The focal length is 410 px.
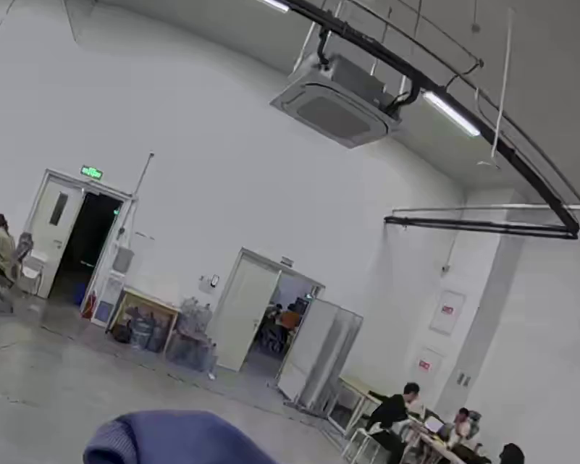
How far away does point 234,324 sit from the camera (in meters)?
7.147

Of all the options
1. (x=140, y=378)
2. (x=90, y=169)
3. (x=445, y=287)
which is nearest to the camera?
(x=140, y=378)

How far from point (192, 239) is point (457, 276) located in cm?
544.2

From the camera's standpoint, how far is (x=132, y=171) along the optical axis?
21.362 feet

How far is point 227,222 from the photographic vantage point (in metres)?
7.124

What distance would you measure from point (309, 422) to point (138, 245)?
157.68 inches

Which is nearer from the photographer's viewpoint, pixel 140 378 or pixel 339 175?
pixel 140 378

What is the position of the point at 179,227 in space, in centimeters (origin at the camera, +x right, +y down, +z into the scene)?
(-183.2, -9.5, 679.9)

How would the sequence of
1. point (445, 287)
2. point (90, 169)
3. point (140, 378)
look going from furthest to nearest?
point (445, 287), point (90, 169), point (140, 378)

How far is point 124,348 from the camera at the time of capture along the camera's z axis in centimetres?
535.2

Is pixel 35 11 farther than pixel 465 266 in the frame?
No

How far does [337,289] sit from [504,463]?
4.294 meters

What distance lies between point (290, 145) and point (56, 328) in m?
5.105

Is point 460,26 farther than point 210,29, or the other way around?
point 210,29

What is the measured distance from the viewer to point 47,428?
227.9 centimetres

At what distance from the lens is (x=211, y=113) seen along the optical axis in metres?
7.068

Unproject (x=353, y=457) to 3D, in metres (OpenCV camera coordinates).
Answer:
(1.003, 2.865, 4.916)

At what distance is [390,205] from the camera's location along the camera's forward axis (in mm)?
8439

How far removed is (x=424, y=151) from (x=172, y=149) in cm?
498.6

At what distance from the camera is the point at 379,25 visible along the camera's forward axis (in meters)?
5.113

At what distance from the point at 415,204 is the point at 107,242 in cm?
614.4

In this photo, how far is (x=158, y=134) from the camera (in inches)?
263.81

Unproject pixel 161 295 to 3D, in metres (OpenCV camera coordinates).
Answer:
(-2.156, 1.057, 6.634)
